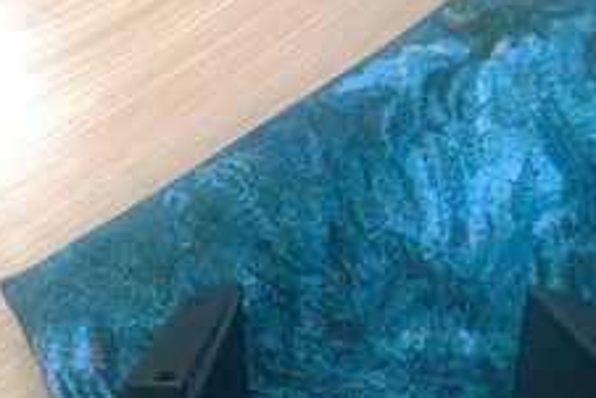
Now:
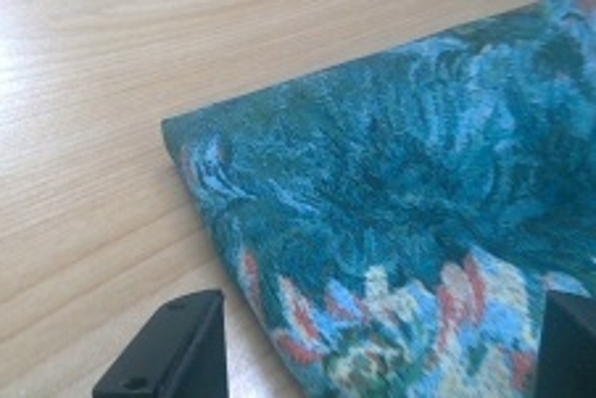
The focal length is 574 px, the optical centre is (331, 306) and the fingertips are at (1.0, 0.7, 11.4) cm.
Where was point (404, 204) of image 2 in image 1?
[401, 352]
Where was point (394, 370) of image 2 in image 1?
out of view
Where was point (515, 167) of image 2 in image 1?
[571, 260]
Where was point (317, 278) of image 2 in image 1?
out of view
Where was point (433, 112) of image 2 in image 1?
[427, 183]
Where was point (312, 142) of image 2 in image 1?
[242, 296]
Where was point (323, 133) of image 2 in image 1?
[256, 276]
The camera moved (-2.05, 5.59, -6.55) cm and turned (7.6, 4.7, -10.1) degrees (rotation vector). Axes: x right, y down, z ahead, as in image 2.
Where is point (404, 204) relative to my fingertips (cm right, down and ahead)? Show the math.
Same point in image 1: (401, 352)
Lens distortion: small
With the camera's turn undone = (401, 352) rotated by (-7.6, -4.7, 10.1) degrees = (339, 437)
Shift in y = 437 - 204 = 233 px
Pixels from centre = 437 - 306 = 131 px
Depth = (focal length * move down - pixels from centre * move ahead) / shift = (574 * 5.59 - 131 * (-6.55)) / 233 = (3208.66 - (-858.05)) / 233 = 4066.71 / 233 = 17.5 cm
Right of the camera = (x - centre x) * depth / focal length = (404 - 331) * 17.5 / 574 = 2.2 cm
Down from the camera = (y - centre y) * depth / focal length = (204 - 306) * 17.5 / 574 = -3.1 cm
Offset = (right, down, depth) - fingertips = (2.2, -3.1, 17.5) - (1.0, 0.7, 11.4) = (1.2, -3.8, 6.1) cm
Would the fingertips close on that exact spot? no
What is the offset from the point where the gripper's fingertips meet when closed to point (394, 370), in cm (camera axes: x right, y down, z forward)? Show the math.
Same point in image 1: out of view, so can't triangulate
Depth ~ 12.4 cm
Right of the camera = (x - centre x) * depth / focal length = (394 - 331) * 12.4 / 574 = 1.4 cm
Down from the camera = (y - centre y) * depth / focal length = (370 - 306) * 12.4 / 574 = 1.4 cm
Offset = (right, down, depth) - fingertips = (1.4, 1.4, 12.4) - (1.0, 0.7, 11.4) = (0.4, 0.7, 1.0) cm
Would the fingertips close on that exact spot? maybe
